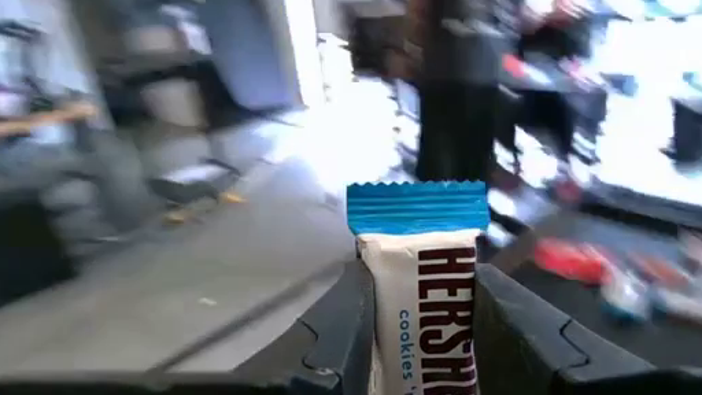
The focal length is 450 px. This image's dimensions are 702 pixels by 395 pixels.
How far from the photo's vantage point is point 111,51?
2.763m

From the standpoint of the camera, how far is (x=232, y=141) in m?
4.215

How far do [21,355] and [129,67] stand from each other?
173.6 cm

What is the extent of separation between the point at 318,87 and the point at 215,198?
1761 millimetres

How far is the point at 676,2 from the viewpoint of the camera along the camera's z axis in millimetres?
2213

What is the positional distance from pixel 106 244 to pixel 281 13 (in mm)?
2609

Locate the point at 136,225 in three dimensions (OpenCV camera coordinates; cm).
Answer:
(-137.9, 18.2, 287.9)

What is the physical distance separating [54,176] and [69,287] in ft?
2.047

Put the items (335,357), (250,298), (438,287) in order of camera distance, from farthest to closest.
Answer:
(250,298) → (438,287) → (335,357)

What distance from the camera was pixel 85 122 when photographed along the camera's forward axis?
8.662ft

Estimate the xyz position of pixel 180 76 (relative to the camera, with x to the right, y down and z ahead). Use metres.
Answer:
(-1.098, -0.780, 2.907)

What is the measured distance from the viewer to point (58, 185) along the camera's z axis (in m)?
2.477

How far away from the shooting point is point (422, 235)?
0.094 metres

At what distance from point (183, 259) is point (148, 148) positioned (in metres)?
1.518

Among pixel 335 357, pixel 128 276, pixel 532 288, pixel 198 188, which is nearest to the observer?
pixel 335 357

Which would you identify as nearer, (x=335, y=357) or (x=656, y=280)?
(x=335, y=357)

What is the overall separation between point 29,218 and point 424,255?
8.690ft

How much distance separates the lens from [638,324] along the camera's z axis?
441 mm

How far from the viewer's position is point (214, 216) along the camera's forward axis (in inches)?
114.92

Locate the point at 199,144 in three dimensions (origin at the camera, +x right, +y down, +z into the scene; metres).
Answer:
(-1.309, -0.454, 3.893)

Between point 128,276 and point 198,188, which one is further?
point 198,188

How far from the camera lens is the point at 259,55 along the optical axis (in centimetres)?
415.2

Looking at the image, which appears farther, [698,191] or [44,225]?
[44,225]
